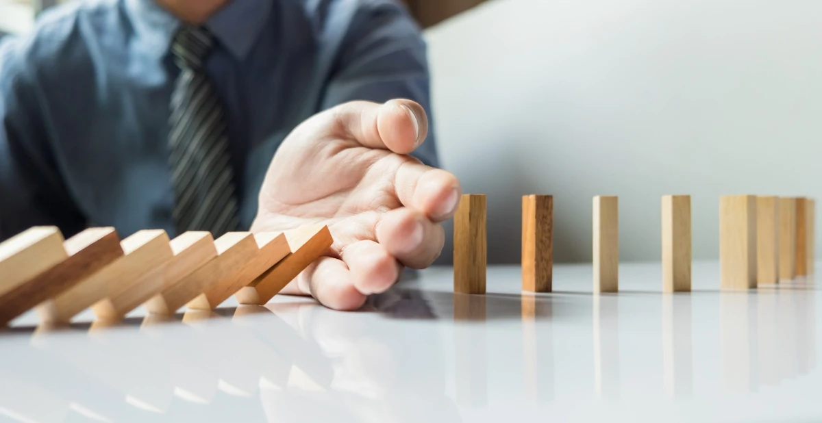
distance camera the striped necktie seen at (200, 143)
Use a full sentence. The z-distance from the camera to the striped necktie seen at (200, 143) is 95.8 cm.
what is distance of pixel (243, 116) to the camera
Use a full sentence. Pixel (243, 116) is at a depth of 105.2 cm.
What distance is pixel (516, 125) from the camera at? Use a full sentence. The distance from the camera to pixel (516, 125) is 110.1 cm.
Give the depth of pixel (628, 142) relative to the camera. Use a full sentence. Pixel (628, 142) is at a depth of 97.4 cm.
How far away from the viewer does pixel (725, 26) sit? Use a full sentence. In camera coordinates, pixel (725, 26) has a depth of 92.6 cm.
